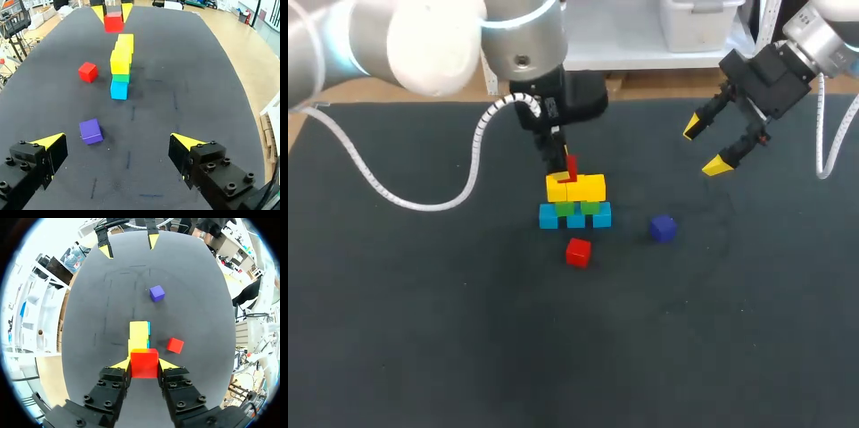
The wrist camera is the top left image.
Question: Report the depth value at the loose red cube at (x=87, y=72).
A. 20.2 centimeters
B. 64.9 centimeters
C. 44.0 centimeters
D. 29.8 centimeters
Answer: D

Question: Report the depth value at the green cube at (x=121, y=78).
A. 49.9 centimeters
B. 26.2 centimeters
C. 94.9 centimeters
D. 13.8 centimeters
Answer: B

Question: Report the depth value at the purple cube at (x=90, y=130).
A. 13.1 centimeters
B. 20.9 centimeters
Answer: B

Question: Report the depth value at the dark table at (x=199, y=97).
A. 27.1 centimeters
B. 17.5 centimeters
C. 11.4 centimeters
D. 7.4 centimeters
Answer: A

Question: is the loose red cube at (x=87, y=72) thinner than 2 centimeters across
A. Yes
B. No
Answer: B

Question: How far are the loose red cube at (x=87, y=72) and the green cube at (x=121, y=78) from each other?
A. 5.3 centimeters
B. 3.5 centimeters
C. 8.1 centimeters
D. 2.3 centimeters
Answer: C

